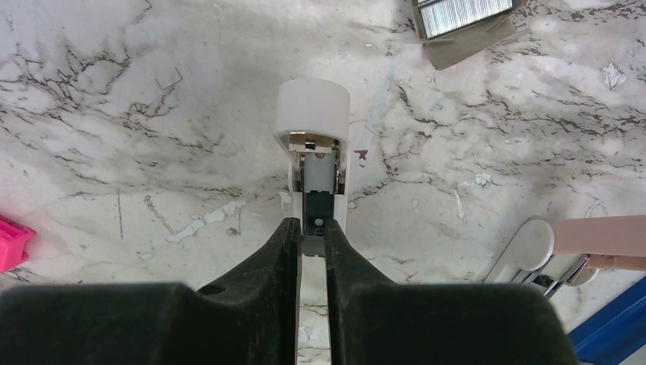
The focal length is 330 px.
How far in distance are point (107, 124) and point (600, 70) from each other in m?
0.23

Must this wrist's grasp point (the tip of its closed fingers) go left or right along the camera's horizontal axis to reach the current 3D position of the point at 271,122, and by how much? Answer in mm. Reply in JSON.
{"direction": "left", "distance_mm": 21}

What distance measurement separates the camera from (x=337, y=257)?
0.10 metres

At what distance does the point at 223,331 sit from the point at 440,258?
0.516 ft

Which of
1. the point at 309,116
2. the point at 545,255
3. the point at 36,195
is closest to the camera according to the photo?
the point at 309,116

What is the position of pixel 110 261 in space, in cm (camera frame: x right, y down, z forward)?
(-13.0, 4.7, 19.9)

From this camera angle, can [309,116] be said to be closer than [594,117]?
Yes

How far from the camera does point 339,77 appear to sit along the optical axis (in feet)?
0.50

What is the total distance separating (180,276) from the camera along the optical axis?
7.85 inches

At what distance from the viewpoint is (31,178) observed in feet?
0.59

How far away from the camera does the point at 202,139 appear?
16.7cm

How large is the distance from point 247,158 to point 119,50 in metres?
0.08

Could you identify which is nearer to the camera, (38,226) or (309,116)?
(309,116)

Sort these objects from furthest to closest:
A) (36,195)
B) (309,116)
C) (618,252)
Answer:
(36,195) > (618,252) > (309,116)

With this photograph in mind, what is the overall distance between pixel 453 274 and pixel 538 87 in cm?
10.5

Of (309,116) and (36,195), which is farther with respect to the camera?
(36,195)

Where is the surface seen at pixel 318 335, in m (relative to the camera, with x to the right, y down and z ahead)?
(-0.004, 0.096, 0.209)

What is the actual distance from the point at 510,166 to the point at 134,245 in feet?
0.69

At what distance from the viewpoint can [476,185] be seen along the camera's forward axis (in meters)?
0.17

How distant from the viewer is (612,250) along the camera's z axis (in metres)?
0.12

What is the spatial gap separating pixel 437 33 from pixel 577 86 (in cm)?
7.0

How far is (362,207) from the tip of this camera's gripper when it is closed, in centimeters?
3.6

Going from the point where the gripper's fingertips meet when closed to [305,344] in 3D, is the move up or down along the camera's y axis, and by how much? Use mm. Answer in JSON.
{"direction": "down", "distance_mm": 85}

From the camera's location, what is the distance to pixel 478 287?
0.110 feet

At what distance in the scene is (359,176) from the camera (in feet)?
0.55

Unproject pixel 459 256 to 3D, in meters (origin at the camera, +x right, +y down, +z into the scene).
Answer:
(0.074, 0.040, 0.181)

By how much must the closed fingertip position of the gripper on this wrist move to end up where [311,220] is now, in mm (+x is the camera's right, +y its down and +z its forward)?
(-1, -2, 6)
